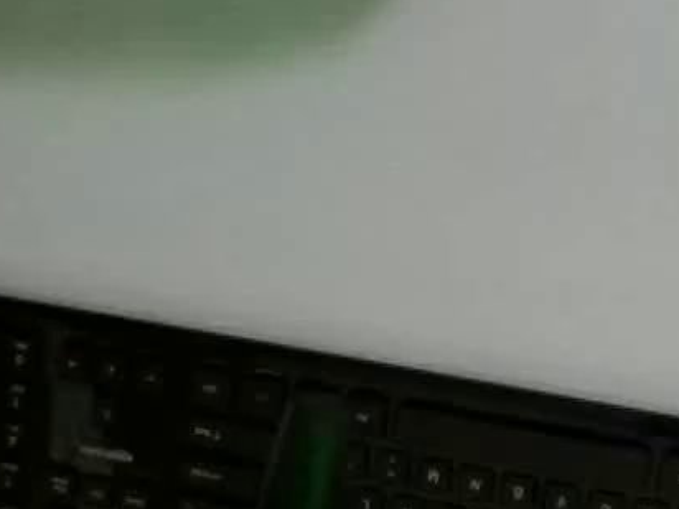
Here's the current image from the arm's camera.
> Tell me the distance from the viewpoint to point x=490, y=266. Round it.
around 0.52 metres
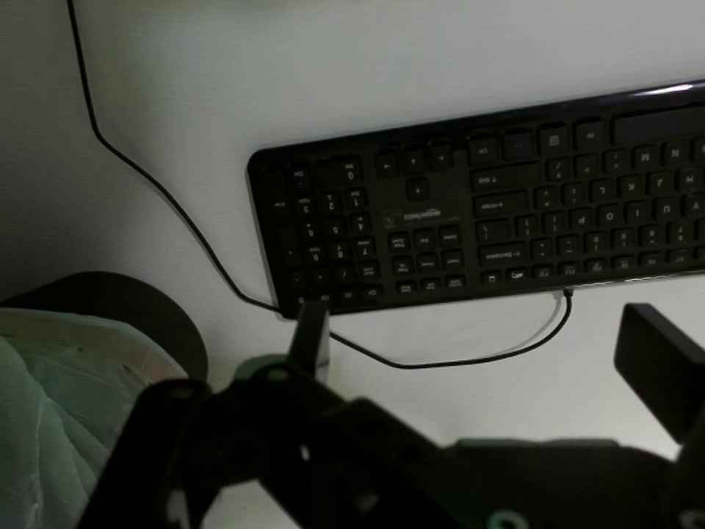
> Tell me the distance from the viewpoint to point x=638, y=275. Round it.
around 0.39 metres
